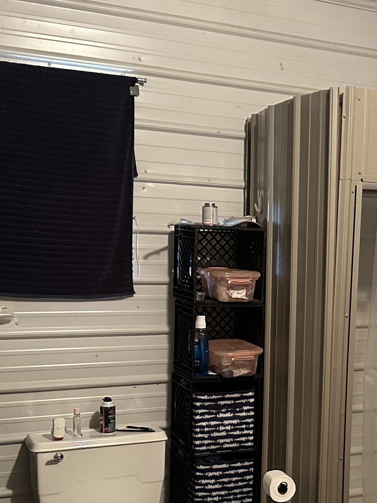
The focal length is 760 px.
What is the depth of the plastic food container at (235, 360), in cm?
337.1
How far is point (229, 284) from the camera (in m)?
3.31
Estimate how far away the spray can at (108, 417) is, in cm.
337.3
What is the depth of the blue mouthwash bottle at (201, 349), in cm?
334.6
